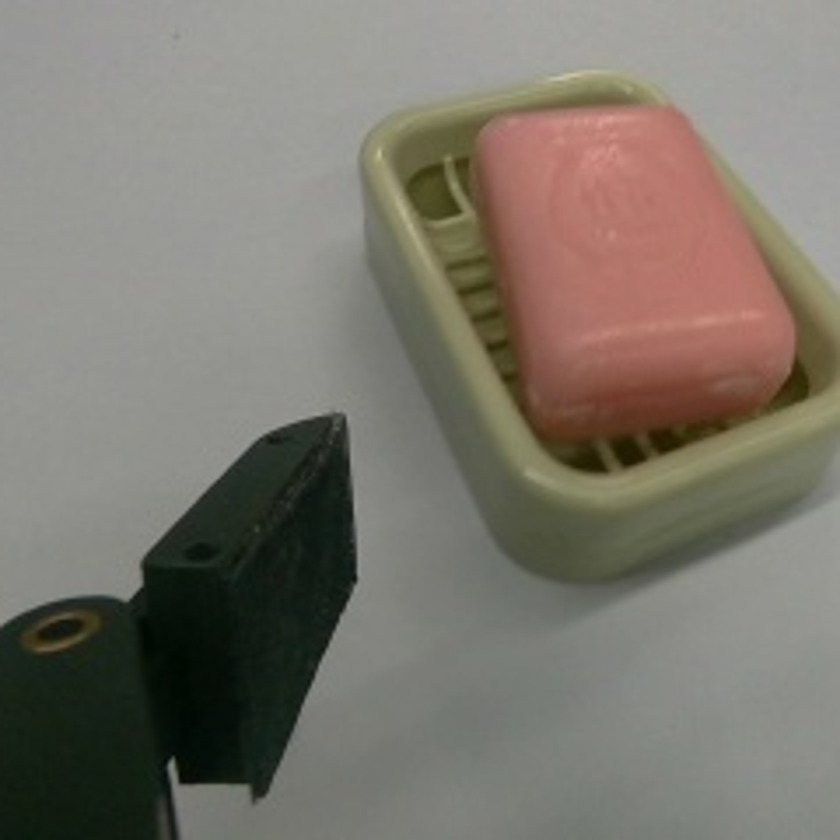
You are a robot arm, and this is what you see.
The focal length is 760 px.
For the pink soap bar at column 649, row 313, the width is 2.1 inches.
